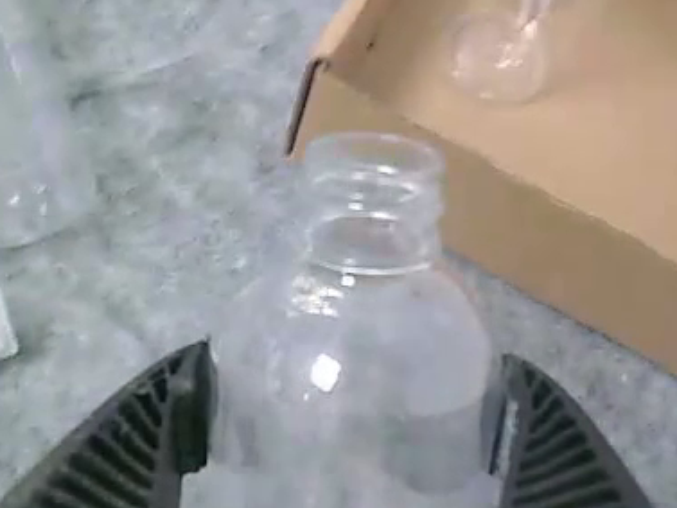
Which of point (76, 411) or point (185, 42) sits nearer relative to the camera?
point (76, 411)

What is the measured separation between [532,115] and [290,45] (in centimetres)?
8.8

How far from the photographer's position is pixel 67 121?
0.247 meters

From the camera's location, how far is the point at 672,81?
30.2cm

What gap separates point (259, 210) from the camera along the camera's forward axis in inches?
9.77

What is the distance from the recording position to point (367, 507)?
0.416ft

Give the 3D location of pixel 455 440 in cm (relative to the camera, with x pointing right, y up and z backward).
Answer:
(1.8, -2.9, -12.6)

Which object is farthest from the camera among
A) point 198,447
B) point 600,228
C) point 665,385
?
point 665,385

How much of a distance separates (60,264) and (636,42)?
222 mm

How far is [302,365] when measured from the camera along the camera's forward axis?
0.408 feet

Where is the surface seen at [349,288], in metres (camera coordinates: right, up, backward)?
(0.002, -0.005, -0.128)

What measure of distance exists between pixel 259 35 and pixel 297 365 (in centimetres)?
17.7

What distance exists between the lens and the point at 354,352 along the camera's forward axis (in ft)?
0.408

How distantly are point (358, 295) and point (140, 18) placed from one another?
177 mm

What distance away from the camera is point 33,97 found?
24.7 centimetres

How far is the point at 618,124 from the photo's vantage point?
289mm
